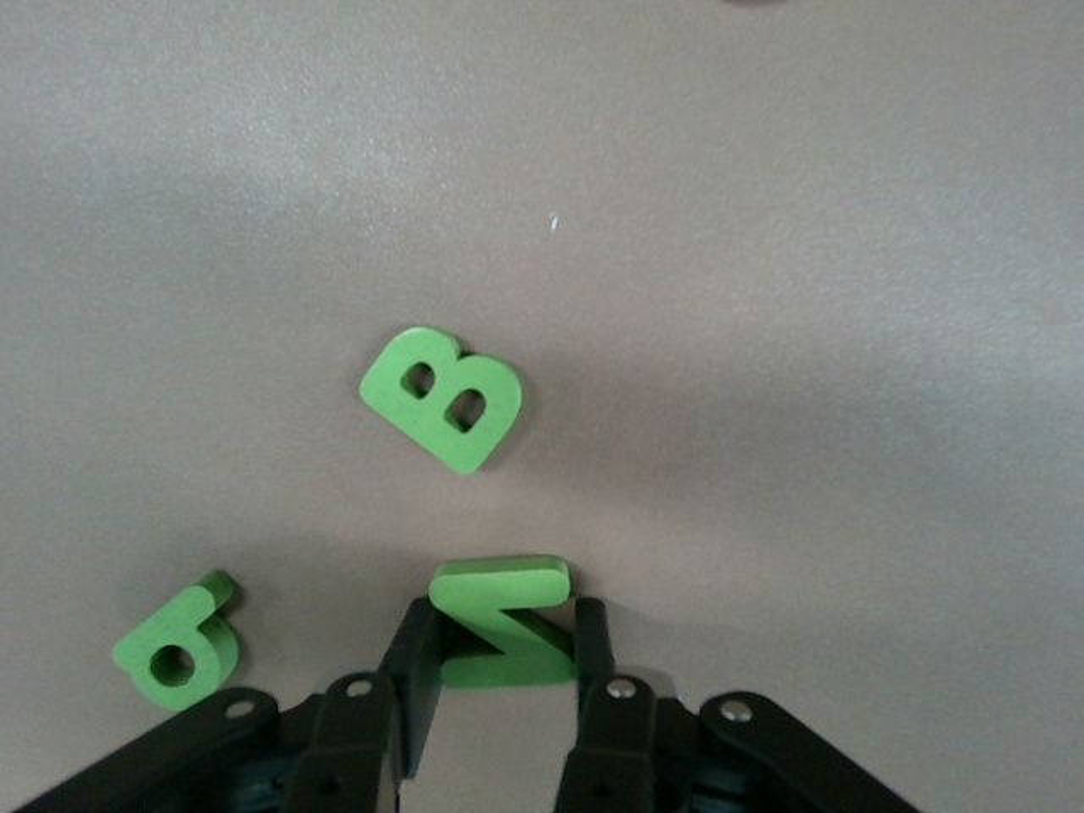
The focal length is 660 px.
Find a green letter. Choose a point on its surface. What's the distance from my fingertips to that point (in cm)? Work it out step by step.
Where the fingertips would meet: at (506, 661), depth ≈ 16.4 cm
Green letter: at (419, 414), depth ≈ 14.1 cm
Ahead = object depth − fingertip depth = 14.1 − 16.4 = -2.3 cm
Right of the fingertips ≈ -1.7 cm
Down from the fingertips ≈ -6.2 cm
Distance = √(ahead² + right² + down²) = √((-2.3)² + (-1.7)² + (-6.2)²) = 6.8 cm
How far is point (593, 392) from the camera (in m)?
0.148
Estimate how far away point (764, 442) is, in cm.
14.8
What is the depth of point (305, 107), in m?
0.138
